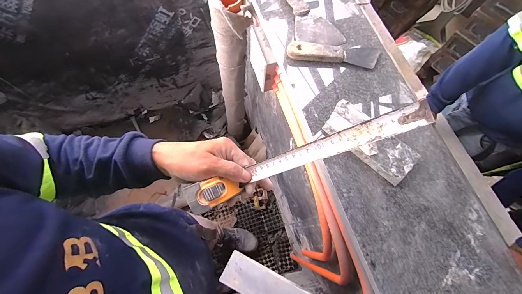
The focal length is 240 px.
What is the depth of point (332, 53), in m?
0.42
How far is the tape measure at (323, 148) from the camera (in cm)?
27.1
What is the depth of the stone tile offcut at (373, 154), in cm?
37.8
